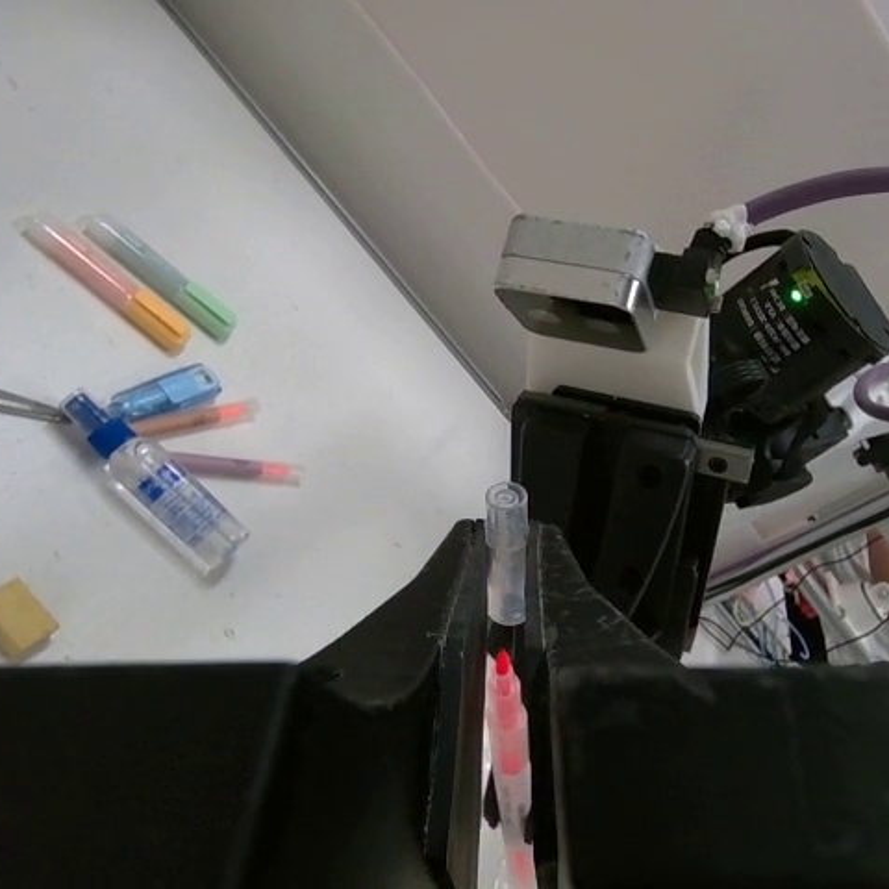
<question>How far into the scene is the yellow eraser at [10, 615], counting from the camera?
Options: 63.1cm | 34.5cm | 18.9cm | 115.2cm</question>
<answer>34.5cm</answer>
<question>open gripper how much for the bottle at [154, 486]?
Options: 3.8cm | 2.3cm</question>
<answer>3.8cm</answer>
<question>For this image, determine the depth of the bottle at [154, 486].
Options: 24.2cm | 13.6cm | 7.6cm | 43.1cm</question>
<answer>43.1cm</answer>
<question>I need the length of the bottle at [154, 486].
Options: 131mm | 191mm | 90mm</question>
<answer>131mm</answer>
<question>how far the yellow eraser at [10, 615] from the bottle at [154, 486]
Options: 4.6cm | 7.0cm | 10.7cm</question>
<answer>10.7cm</answer>
